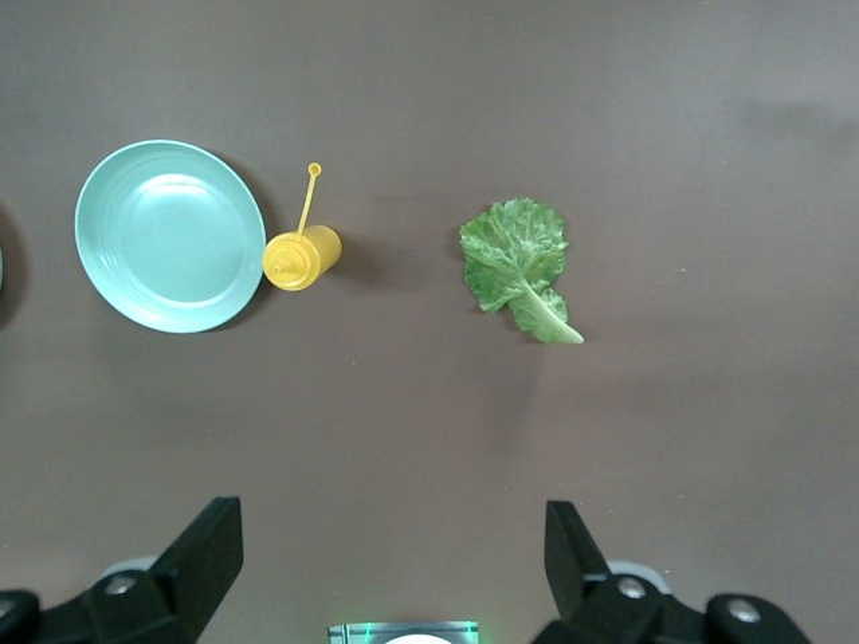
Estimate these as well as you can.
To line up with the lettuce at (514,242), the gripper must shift right.
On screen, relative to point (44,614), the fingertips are higher.
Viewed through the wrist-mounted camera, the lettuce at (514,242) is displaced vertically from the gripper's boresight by 10cm up.
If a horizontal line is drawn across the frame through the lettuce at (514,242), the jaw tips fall below it.
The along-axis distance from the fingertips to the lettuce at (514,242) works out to 40cm.
